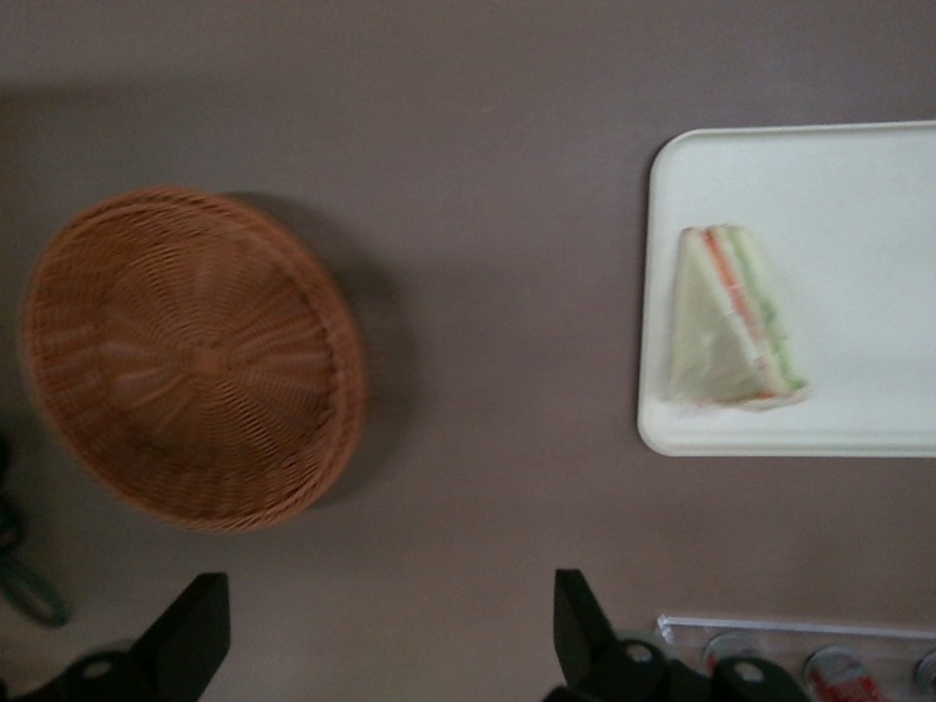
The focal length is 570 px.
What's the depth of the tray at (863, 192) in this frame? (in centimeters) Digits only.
43.1
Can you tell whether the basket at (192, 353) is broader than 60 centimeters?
No.
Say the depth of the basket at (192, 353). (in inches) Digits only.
19.5
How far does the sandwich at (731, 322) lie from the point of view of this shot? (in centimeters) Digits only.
43.9
